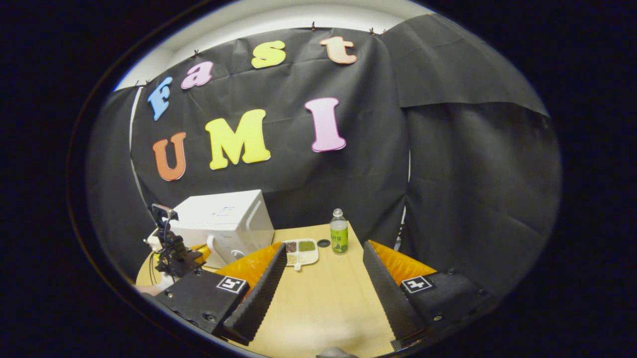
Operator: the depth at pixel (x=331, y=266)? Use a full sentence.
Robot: Pixel (x=331, y=266) has a depth from the camera of 478 millimetres.
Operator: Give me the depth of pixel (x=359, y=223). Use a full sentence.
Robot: Seen from the camera, pixel (x=359, y=223) lies at a depth of 889 millimetres.
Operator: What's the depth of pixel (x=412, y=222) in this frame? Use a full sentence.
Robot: Pixel (x=412, y=222) appears at a camera distance of 834 millimetres.
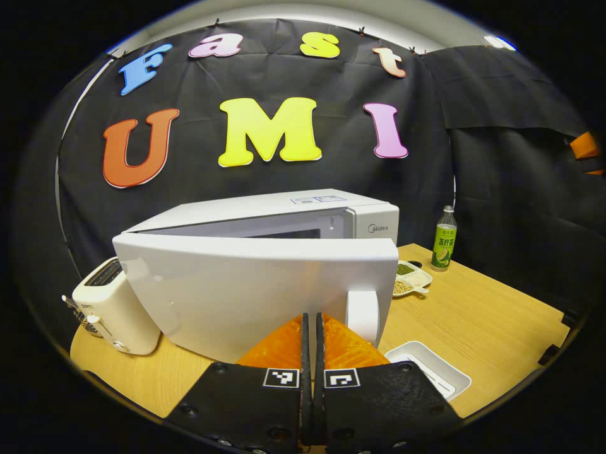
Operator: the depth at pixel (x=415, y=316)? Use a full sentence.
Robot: Pixel (x=415, y=316) has a depth from the camera of 315 millimetres.
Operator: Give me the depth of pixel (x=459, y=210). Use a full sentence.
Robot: Seen from the camera, pixel (x=459, y=210) lies at a depth of 755 millimetres.
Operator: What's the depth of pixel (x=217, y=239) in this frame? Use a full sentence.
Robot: Pixel (x=217, y=239) appears at a camera distance of 151 millimetres.
